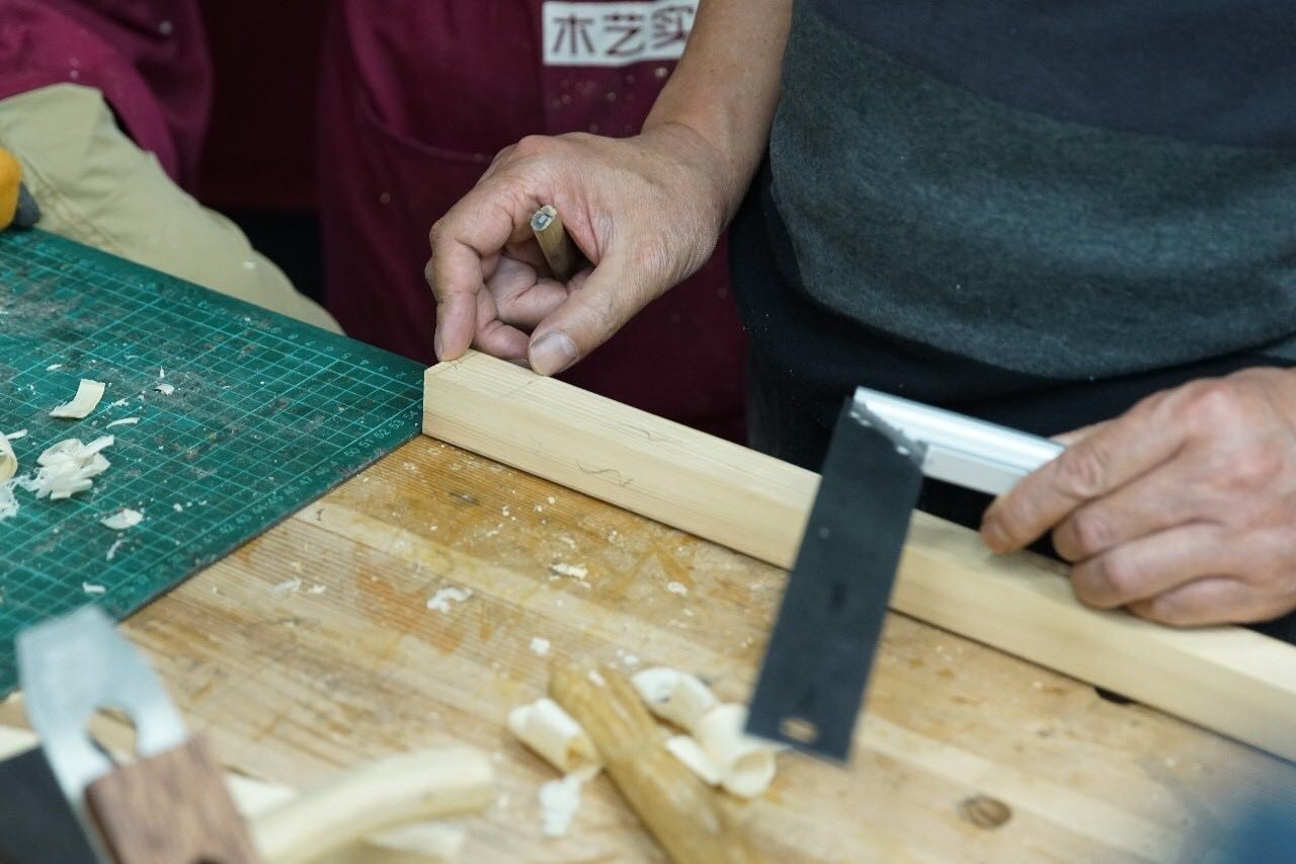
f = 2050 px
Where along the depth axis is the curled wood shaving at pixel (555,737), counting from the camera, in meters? 0.779 m.
